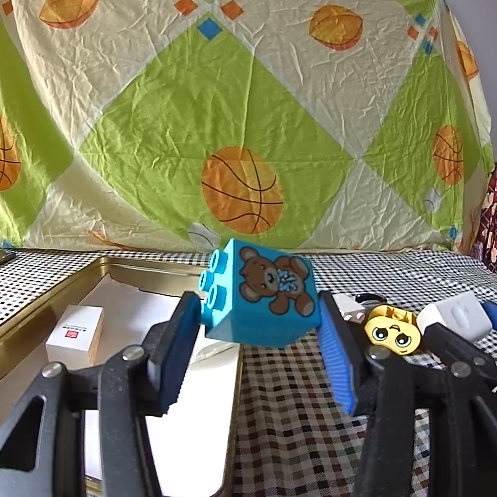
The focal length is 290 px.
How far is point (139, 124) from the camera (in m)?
0.445
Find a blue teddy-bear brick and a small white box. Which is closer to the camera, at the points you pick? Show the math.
Blue teddy-bear brick: at (260, 290), depth ≈ 10.0 cm
Small white box: at (73, 341), depth ≈ 18.7 cm
Comparison: 10.0 < 18.7
Answer: blue teddy-bear brick
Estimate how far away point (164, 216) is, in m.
0.507
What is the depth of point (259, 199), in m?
0.524
